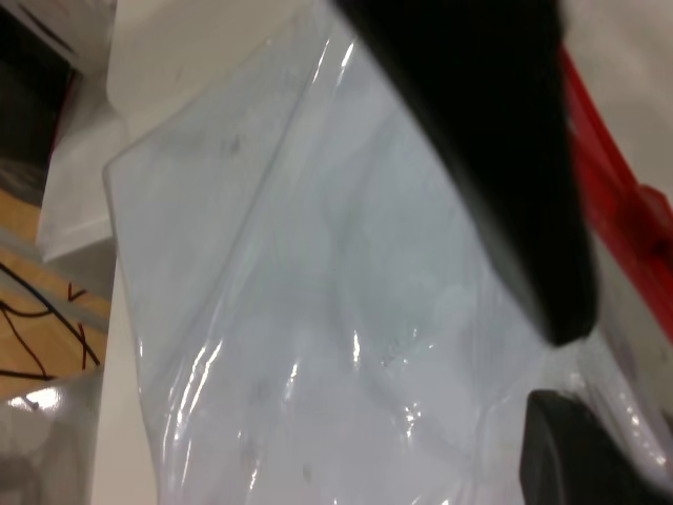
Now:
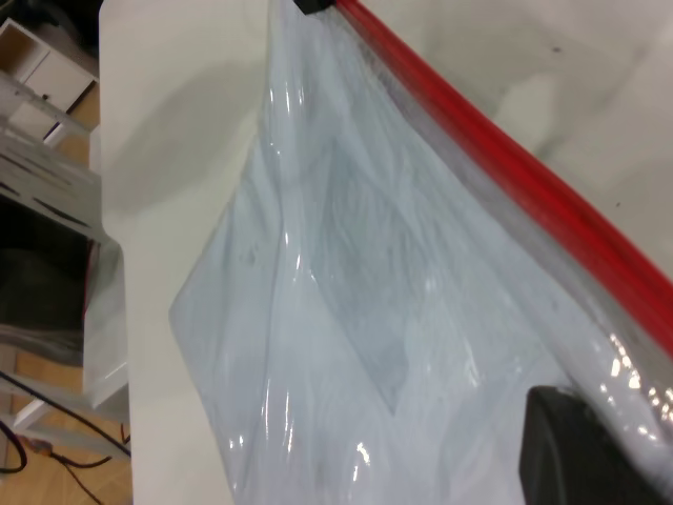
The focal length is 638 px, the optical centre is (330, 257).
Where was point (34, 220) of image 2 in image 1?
[14, 30]
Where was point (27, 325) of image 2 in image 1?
out of view
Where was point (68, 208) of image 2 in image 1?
[56, 28]
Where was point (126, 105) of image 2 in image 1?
out of view
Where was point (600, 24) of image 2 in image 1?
out of view
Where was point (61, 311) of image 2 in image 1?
[26, 141]
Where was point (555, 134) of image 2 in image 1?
out of view
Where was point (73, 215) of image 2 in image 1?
[60, 36]
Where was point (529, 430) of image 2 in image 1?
on the gripper
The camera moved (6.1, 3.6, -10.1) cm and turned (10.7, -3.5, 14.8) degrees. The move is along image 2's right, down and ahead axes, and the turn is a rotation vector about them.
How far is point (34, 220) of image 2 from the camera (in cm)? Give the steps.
In image 1: (14, 30)
Lens distortion: small
With the camera's turn undone = (14, 30) rotated by (-10.7, 3.5, -14.8) degrees = (42, 237)
Shift in y = 237 - 220 = 17 px
Pixels from centre = 237 - 257 = -20 px
Depth = (focal length * move down - pixels from centre * move ahead) / shift = (638 * 3.6 - (-20) * (-10.1)) / 17 = (2296.8 - 202) / 17 = 2094.8 / 17 = 123.2 cm
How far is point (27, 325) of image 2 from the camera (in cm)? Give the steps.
In image 1: out of view, so can't triangulate
Depth by eye: about 120.7 cm
